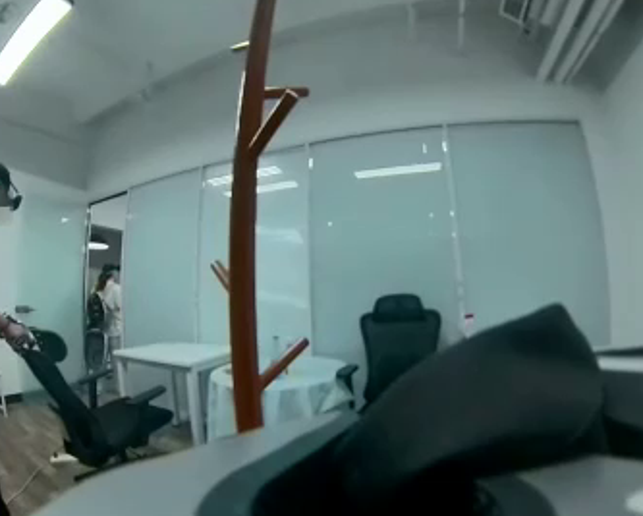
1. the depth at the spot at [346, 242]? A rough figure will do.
2.2 metres from the camera.
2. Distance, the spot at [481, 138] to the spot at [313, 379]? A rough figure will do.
It's about 2.1 metres.
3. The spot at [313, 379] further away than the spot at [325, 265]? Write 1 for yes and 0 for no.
0
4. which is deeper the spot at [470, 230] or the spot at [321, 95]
It's the spot at [321, 95].
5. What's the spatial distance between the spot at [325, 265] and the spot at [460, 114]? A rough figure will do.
Just about 1.6 metres.
